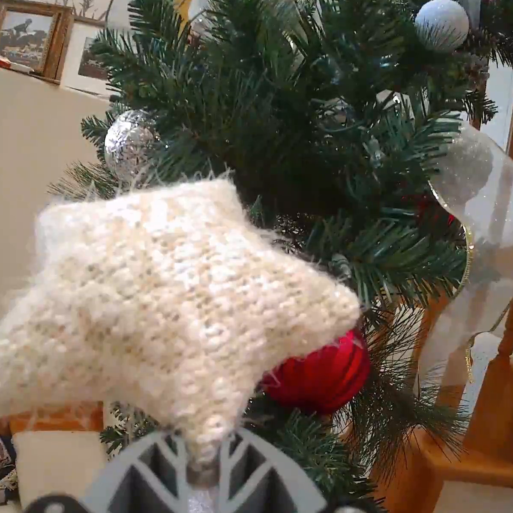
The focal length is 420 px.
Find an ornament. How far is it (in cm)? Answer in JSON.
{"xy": [442, 27], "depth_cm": 45.6}
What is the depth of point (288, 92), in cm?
28.6
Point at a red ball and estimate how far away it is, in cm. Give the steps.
Pixel: (321, 381)
Endpoints: (277, 401), (369, 358)
Size in the image = √((369 - 277)² + (401 - 358)²) = 102 px
Real size ≈ 6.4 cm
Depth = focal length × real size / size in the image = 420 × 6.4 / 102 = 26.4 cm
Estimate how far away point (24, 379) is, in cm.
11.5
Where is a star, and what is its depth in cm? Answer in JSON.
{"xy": [160, 304], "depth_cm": 11.7}
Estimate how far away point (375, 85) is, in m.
0.249
